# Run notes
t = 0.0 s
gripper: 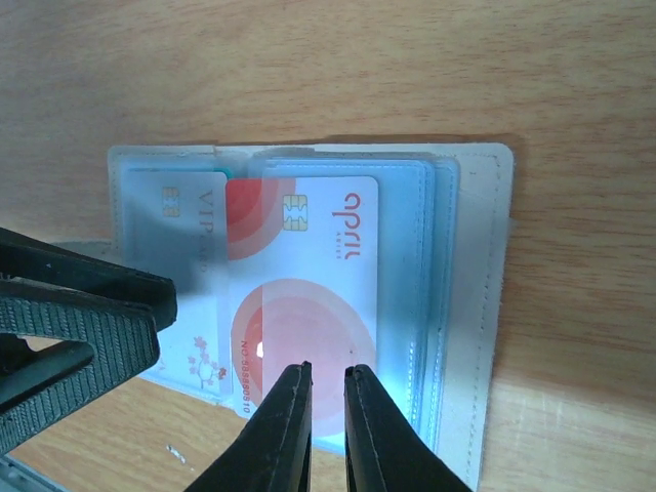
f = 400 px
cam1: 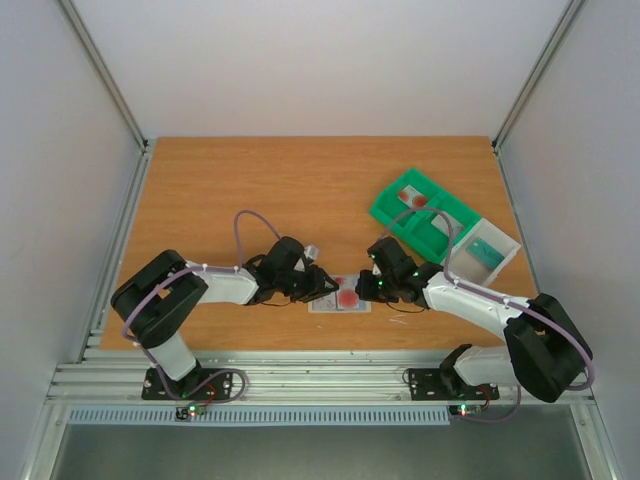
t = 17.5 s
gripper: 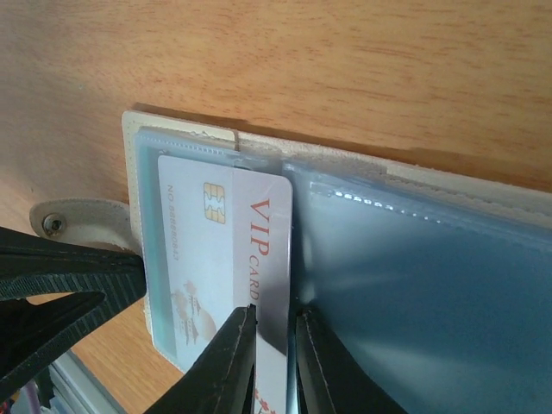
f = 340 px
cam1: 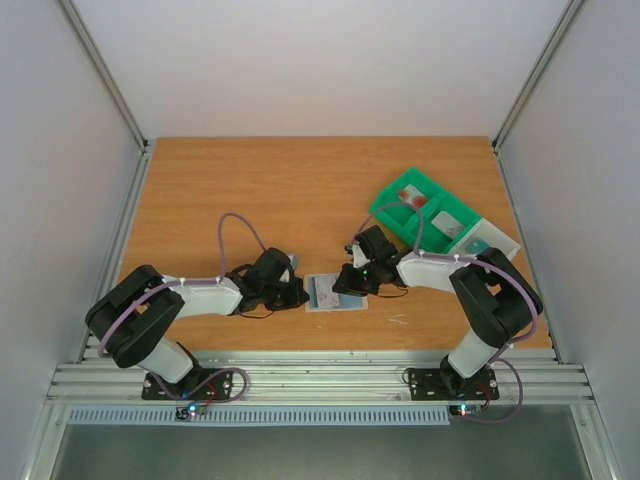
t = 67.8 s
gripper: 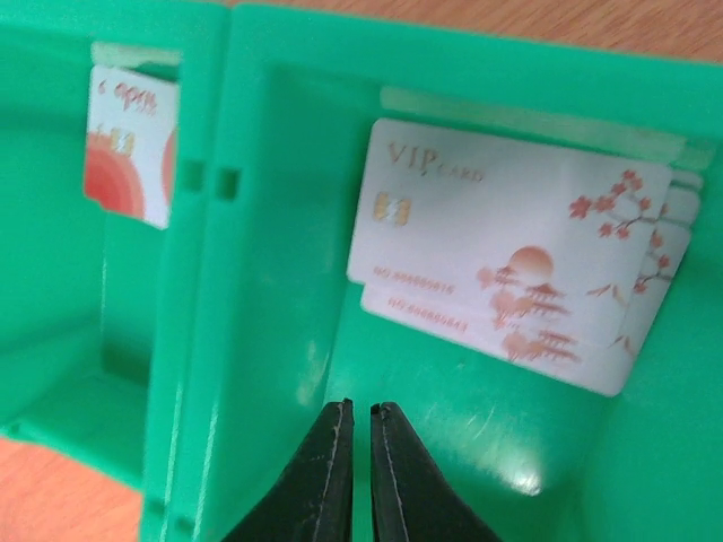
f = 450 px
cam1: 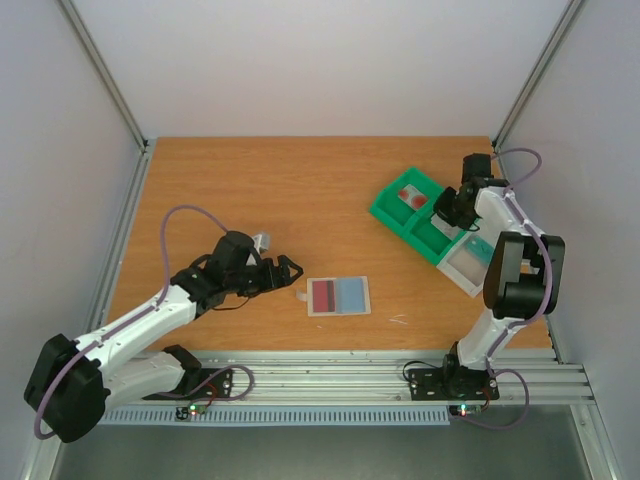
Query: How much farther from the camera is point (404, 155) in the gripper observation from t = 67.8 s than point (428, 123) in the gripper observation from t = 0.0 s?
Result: 2.4 cm.
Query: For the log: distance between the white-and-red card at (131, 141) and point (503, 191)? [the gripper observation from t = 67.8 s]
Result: 13.9 cm.
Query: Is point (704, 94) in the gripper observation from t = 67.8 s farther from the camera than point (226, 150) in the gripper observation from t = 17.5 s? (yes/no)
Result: No.
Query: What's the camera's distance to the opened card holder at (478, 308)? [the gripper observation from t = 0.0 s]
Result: 11.4 cm.
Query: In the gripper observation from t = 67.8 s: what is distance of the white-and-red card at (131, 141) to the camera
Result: 17.1 cm.
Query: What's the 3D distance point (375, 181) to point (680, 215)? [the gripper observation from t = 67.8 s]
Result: 8.6 cm.
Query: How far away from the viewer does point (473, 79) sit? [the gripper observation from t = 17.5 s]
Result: 6.0 cm.
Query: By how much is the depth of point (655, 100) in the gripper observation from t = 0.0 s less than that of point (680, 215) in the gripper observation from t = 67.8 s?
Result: 2.7 cm.
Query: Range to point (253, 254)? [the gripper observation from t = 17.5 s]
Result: 9.4 cm.
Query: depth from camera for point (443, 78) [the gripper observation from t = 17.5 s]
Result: 6.3 cm.
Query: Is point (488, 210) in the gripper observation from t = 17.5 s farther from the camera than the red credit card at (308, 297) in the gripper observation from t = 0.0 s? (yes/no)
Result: No.
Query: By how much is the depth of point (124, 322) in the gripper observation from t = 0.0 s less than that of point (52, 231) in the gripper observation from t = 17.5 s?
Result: 3.8 cm.
